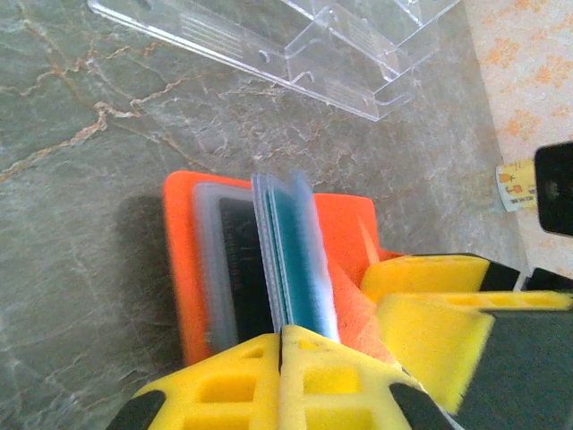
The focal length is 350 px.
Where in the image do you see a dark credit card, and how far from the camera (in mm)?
(242, 273), 122 mm

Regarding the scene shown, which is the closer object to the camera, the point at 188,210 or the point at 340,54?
the point at 188,210

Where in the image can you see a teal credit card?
(300, 261)

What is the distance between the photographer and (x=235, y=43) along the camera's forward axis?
163mm

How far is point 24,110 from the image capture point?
0.318ft

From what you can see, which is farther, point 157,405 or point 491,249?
point 491,249

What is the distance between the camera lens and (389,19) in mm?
216

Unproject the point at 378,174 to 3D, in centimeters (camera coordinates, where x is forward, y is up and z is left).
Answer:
(24.5, 2.9, -6.7)

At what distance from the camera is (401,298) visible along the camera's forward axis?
12.8 centimetres

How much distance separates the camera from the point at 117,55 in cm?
12.1

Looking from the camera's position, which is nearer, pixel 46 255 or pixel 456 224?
pixel 46 255

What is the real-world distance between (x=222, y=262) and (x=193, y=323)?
2.2 cm

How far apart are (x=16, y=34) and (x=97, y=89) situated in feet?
0.076

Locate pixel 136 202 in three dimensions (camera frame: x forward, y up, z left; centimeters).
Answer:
(11.5, 0.4, 4.8)

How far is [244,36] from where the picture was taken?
6.66 inches

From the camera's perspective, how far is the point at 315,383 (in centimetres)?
6.9

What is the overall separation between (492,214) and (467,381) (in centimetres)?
42.5

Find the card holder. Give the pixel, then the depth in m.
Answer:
(179, 261), 0.112 m

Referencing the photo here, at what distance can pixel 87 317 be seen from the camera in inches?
3.86

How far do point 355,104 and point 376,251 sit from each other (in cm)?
10.2
